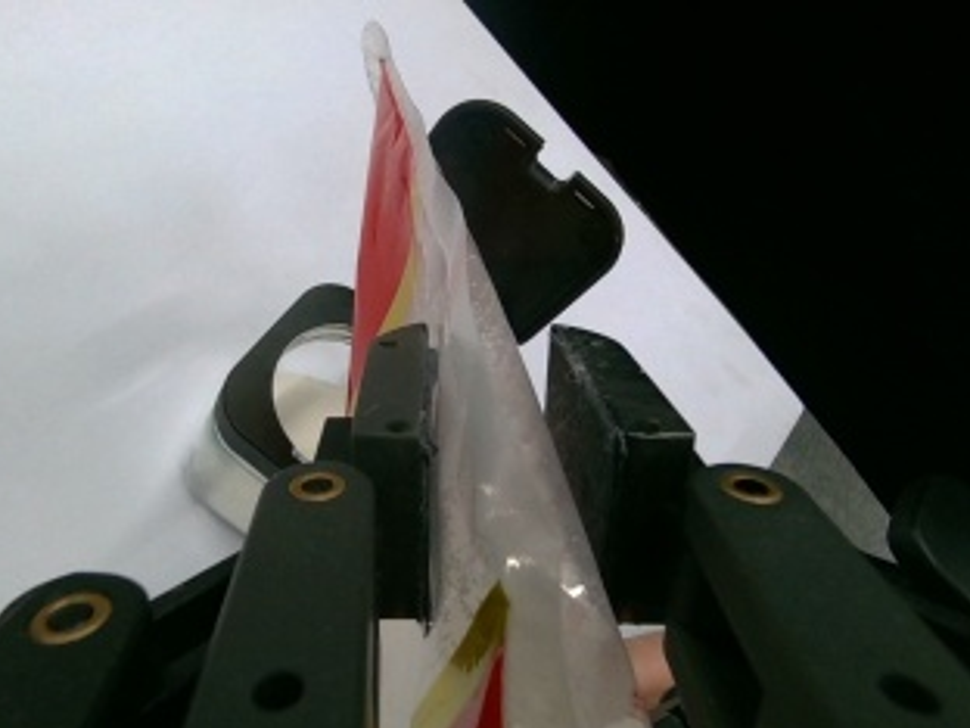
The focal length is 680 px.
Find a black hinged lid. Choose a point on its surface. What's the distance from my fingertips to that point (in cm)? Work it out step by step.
Where the fingertips would meet: at (483, 385), depth ~ 11.2 cm
Black hinged lid: at (526, 219), depth ~ 22.0 cm
Forward = object depth - fingertip depth = 22.0 - 11.2 = 10.8 cm
Right of the fingertips ~ 2.4 cm
Down from the fingertips ~ -5.2 cm
Straight-line distance = sqrt(forward**2 + right**2 + down**2) = sqrt(10.8**2 + 2.4**2 + (-5.2)**2) = 12.2 cm
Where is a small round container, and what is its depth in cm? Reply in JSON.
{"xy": [278, 421], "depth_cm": 21.7}
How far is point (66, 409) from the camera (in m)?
0.27
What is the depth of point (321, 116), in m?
0.39
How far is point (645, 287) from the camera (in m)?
0.46
